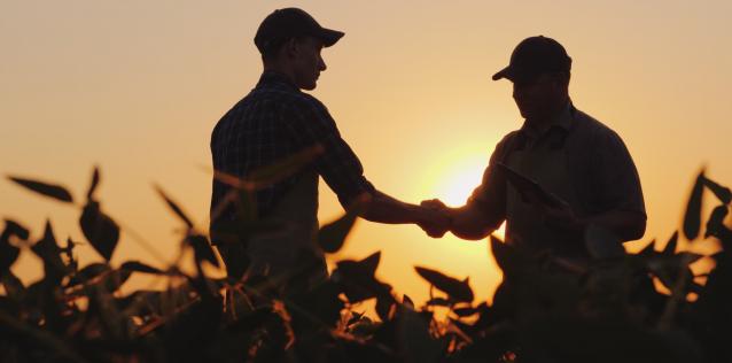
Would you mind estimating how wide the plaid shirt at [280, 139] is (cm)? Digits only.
44
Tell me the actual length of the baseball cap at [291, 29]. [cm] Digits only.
27
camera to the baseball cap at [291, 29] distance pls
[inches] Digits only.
186
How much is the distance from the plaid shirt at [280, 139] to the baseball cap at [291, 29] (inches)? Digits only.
17
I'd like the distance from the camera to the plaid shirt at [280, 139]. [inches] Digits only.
175
